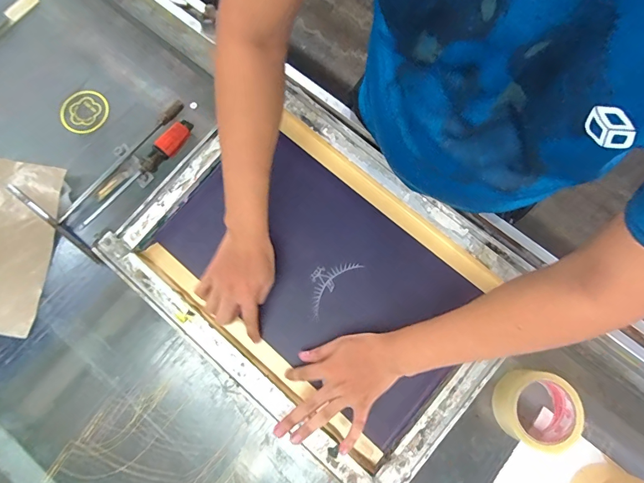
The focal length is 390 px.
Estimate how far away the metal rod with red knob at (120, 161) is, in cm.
63.7
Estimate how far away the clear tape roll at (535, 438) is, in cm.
53.6
